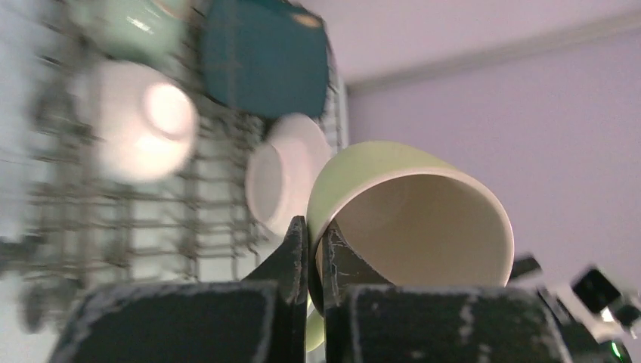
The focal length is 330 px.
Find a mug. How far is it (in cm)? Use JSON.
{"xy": [421, 218], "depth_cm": 16.7}
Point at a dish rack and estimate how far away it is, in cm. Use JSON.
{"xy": [168, 231], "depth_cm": 36.4}
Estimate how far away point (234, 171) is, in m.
0.475
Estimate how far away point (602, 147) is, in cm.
72.8
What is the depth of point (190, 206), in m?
0.396
